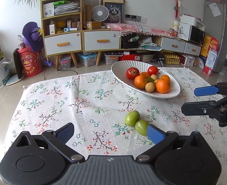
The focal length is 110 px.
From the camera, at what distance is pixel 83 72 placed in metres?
1.10

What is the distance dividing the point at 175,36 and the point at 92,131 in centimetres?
163.9

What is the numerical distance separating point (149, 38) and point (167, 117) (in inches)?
48.24

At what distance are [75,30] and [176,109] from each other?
1037 mm

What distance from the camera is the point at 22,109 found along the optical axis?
0.23 meters

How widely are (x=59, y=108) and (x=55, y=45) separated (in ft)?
3.02

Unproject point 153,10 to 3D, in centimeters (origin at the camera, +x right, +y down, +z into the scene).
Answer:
(54.1, -110.0, 117.0)

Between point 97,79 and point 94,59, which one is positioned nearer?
point 97,79

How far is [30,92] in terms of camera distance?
0.30m

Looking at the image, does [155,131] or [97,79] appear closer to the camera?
[155,131]

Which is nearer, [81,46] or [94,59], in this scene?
[81,46]

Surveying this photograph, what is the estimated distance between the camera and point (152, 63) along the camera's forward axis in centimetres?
135.8

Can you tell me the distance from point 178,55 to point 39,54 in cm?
187.2

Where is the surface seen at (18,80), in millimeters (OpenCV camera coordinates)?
(-1027, -147, 914)

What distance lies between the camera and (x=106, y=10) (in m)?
0.94

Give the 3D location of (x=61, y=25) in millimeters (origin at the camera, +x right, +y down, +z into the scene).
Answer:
(-526, -688, 926)

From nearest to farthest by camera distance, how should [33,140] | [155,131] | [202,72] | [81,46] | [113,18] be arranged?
[33,140], [155,131], [81,46], [113,18], [202,72]

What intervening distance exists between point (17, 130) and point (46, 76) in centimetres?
99.2

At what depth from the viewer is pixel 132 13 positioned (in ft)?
3.79

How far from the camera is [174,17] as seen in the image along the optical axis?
125.2cm

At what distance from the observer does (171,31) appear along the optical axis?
131.9cm

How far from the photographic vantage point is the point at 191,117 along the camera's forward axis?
0.806ft

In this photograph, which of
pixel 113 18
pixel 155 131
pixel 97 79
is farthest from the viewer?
pixel 113 18
